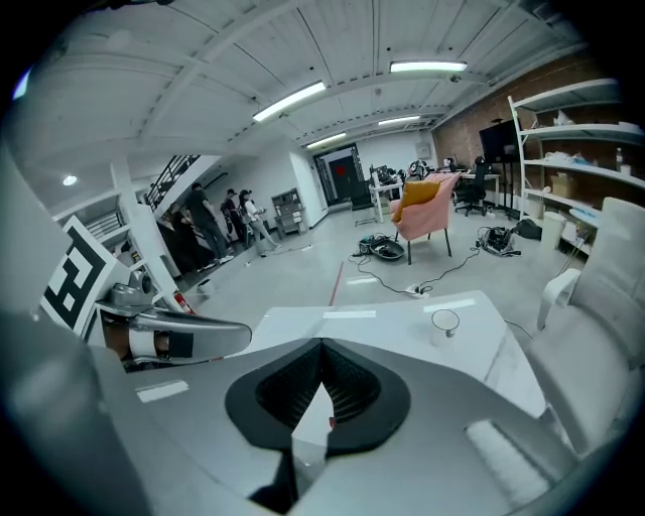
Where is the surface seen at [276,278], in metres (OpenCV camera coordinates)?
(-0.649, 0.239, 2.109)

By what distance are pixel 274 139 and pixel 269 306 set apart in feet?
14.532

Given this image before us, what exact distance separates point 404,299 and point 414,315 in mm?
693

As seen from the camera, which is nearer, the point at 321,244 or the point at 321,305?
the point at 321,305

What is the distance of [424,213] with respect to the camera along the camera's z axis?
49.28 inches

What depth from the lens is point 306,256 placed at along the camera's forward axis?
2.543 metres

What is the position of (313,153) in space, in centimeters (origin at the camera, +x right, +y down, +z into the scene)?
(-31.1, -401.5, 494.6)

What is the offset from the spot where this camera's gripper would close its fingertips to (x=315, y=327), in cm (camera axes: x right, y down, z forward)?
(-1.9, 20.9, 47.9)

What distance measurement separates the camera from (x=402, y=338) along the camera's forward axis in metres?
0.430

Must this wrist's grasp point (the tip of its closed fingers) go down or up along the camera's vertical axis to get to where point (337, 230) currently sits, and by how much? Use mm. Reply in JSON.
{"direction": "up", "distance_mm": 795}

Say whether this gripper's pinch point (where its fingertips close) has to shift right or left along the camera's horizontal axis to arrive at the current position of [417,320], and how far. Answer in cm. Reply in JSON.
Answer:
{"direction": "right", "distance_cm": 33.9}

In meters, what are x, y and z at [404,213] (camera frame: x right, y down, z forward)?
(0.774, -0.459, 1.296)

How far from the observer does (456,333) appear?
362 mm

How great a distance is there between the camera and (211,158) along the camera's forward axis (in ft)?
9.370

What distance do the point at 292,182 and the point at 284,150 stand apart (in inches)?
37.54

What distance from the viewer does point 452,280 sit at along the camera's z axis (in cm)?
107.4

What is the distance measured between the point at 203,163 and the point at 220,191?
141.1cm

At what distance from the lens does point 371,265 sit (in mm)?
1711

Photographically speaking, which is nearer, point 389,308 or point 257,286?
point 389,308

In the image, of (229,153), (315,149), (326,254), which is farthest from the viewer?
(315,149)

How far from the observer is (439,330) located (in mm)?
322

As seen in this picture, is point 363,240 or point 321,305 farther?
point 363,240

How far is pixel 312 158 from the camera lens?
5239 millimetres

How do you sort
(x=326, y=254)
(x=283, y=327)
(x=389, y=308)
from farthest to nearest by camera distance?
(x=326, y=254) → (x=283, y=327) → (x=389, y=308)

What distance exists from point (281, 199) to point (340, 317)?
4.326 meters

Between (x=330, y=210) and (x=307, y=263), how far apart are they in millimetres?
4152

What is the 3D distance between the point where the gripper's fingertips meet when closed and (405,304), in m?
0.559
